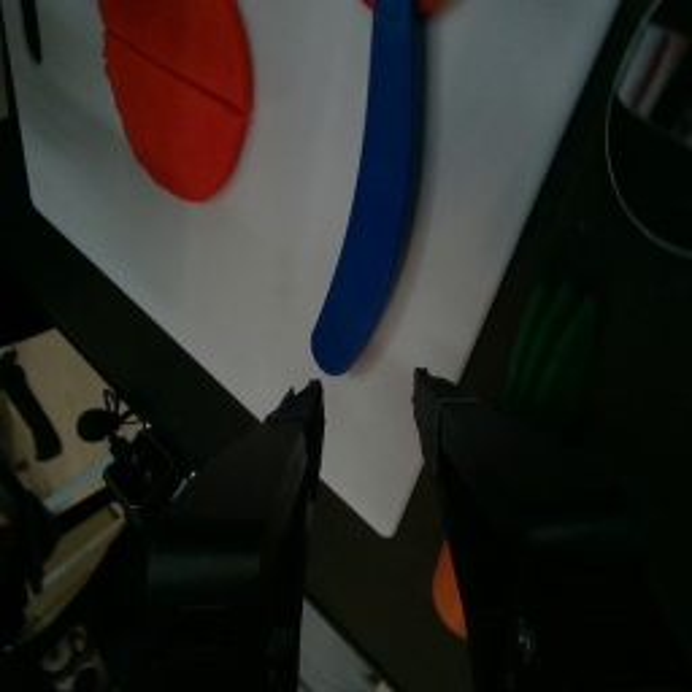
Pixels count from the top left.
Query: Estimate depth: the spot at pixel <539, 485>. Give it in centimetres. Roughly is fine. Digits only.
Result: 8
Query: depth of the spot at pixel <195, 585>
Give it in centimetres. Roughly is fine. Digits only.
Result: 7
Query: Could you estimate how far the spot at pixel <225, 541> is from the camera (centimetres)? Roughly is fine. Digits only.
Result: 7
Query: How far is it from the spot at pixel <195, 585> over to the spot at pixel <314, 52> (centimetres)? Roughly is fine. Digits only.
Result: 13
Query: Determine whether the spot at pixel <252, 555> is positioned farther from the camera than the spot at pixel <314, 52>. Reply YES or NO.
Result: NO.
Query: Need depth of the spot at pixel <277, 447> from the camera. Give it in centimetres. Roughly is fine. Digits only.
Result: 10
Query: What is the distance between the camera and the spot at pixel <509, 452> (centimetres)? Roughly is fine. Digits only.
Result: 9
Query: what is distance between the spot at pixel <539, 485> and the spot at pixel <225, 541>
Give it in centimetres. Roughly is fine. Digits only.
Result: 6
